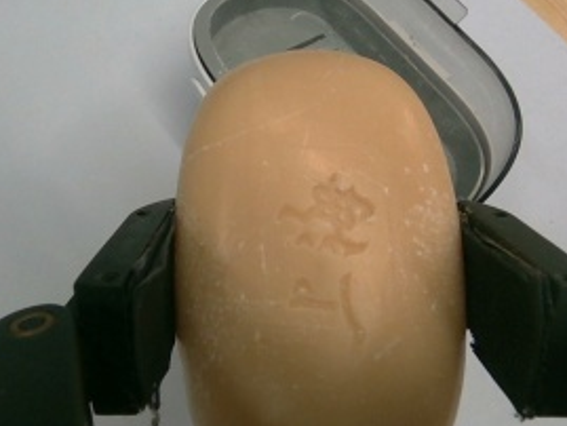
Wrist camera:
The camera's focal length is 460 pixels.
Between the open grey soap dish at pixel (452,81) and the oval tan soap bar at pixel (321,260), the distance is 14.1 cm.
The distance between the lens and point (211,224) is 7.4 cm.
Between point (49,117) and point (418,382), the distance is 19.7 cm.
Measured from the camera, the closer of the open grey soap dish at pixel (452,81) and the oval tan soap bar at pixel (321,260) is the oval tan soap bar.
